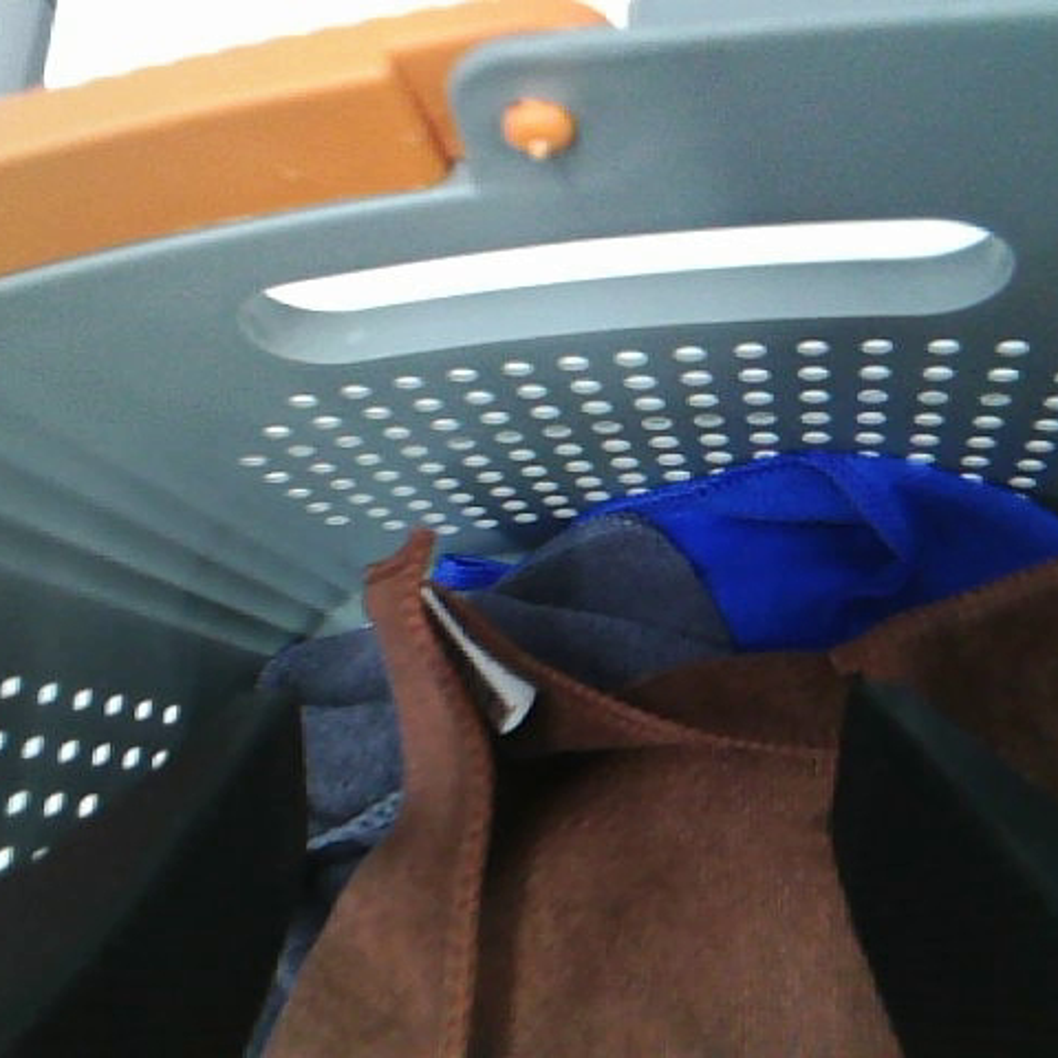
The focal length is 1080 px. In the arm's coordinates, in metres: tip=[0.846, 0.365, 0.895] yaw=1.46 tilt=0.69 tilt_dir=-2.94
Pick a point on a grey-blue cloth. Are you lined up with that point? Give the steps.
Grey-blue cloth: at (342, 759)
Spot straight below the gripper: (667, 783)
Error right in the picture ≈ -0.075 m
Error up in the picture ≈ 0.005 m
Picture right, in the arm's axes = (cos(yaw), sin(yaw)) = (cos(1.46), sin(1.46)) = (0.111, 0.994)
Picture up, in the arm's axes = (-sin(yaw), cos(yaw)) = (-0.994, 0.111)
Move = error right × picture right + error up × picture up = -0.075 × (0.111, 0.994) + 0.005 × (-0.994, 0.111) = (-0.013, -0.074) m
Target = tip + move = (0.846, 0.365) + (-0.013, -0.074) = (0.833, 0.291) m
Length of the move = √((-0.013)² + (-0.074)²) = 0.075 m
Lined up (within 0.02 m)? 0.075 ≥ 0.02, so no
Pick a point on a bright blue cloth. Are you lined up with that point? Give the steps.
Bright blue cloth: at (836, 541)
Spot straight below the gripper: (667, 783)
Error right in the picture ≈ 0.033 m
Error up in the picture ≈ 0.052 m
Picture right, in the arm's axes = (cos(yaw), sin(yaw)) = (cos(1.46), sin(1.46)) = (0.111, 0.994)
Picture up, in the arm's axes = (-sin(yaw), cos(yaw)) = (-0.994, 0.111)
Move = error right × picture right + error up × picture up = 0.033 × (0.111, 0.994) + 0.052 × (-0.994, 0.111) = (-0.048, 0.039) m
Target = tip + move = (0.846, 0.365) + (-0.048, 0.039) = (0.798, 0.404) m
Length of the move = √((-0.048)² + 0.039²) = 0.062 m
Lined up (within 0.02 m)? 0.062 ≥ 0.02, so no
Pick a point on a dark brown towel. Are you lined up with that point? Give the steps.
Dark brown towel: at (679, 882)
Spot straight below the gripper: (667, 783)
Error right in the picture ≈ 0.003 m
Error up in the picture ≈ -0.017 m
Picture right, in the arm's axes = (cos(yaw), sin(yaw)) = (cos(1.46), sin(1.46)) = (0.111, 0.994)
Picture up, in the arm's axes = (-sin(yaw), cos(yaw)) = (-0.994, 0.111)
Move = error right × picture right + error up × picture up = 0.003 × (0.111, 0.994) + (-0.017) × (-0.994, 0.111) = (0.017, 0.001) m
Target = tip + move = (0.846, 0.365) + (0.017, 0.001) = (0.863, 0.366) m
Length of the move = √(0.017² + 0.001²) = 0.017 m
Lined up (within 0.02 m)? 0.017 < 0.02, so yes
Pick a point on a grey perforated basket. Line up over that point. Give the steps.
Grey perforated basket: at (794, 157)
Spot straight below the gripper: (667, 783)
Error right in the picture ≈ 0.028 m
Error up in the picture ≈ 0.075 m
Picture right, in the arm's axes = (cos(yaw), sin(yaw)) = (cos(1.46), sin(1.46)) = (0.111, 0.994)
Picture up, in the arm's axes = (-sin(yaw), cos(yaw)) = (-0.994, 0.111)
Move = error right × picture right + error up × picture up = 0.028 × (0.111, 0.994) + 0.075 × (-0.994, 0.111) = (-0.071, 0.036) m
Target = tip + move = (0.846, 0.365) + (-0.071, 0.036) = (0.775, 0.401) m
Length of the move = √((-0.071)² + 0.036²) = 0.080 m
Lined up to begin with (within 0.02 m)? 0.080 ≥ 0.02, so no
